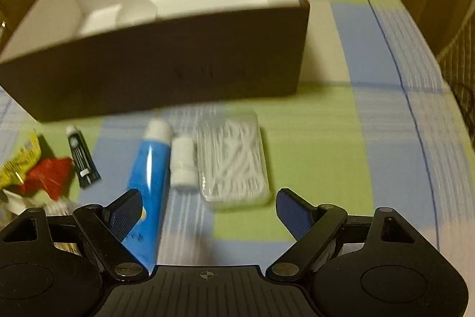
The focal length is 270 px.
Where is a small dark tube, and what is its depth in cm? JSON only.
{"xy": [82, 156], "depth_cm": 27.4}
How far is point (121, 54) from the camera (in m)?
0.23
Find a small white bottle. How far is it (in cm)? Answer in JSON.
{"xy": [183, 162], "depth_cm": 23.9}
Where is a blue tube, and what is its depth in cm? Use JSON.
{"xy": [149, 167], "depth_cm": 24.2}
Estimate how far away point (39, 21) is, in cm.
31.9
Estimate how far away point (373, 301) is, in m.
0.04
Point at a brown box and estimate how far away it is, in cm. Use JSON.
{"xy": [171, 70], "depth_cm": 24.7}
